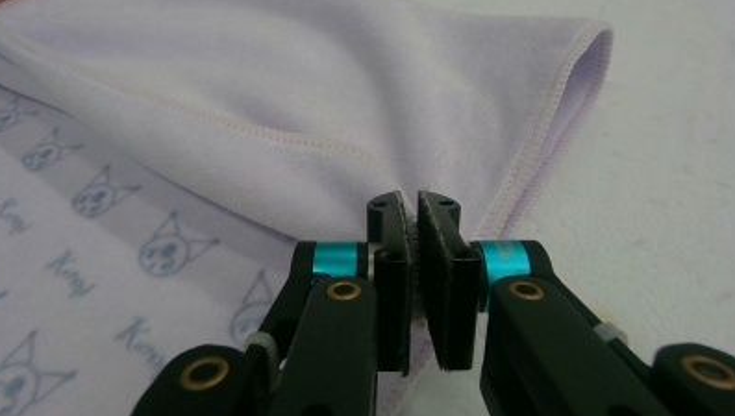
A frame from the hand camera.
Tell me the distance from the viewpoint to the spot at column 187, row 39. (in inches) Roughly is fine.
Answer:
9 inches.
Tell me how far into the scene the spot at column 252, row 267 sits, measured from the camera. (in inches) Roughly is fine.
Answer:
6 inches.
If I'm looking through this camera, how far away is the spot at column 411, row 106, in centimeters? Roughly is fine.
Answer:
16 centimeters.
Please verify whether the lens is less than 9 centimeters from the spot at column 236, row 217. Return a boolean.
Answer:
False
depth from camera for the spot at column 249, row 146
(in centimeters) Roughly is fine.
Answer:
15 centimeters.
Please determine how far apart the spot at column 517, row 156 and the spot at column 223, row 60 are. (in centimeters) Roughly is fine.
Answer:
15 centimeters.
